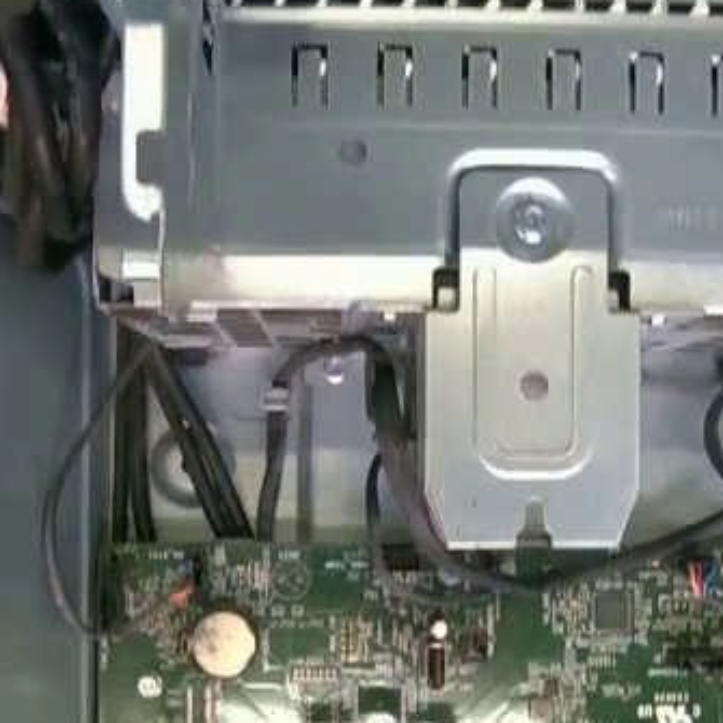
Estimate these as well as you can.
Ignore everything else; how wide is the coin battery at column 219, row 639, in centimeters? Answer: About 2.0 cm.
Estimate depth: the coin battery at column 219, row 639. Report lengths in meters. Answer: It's 0.263 m away.
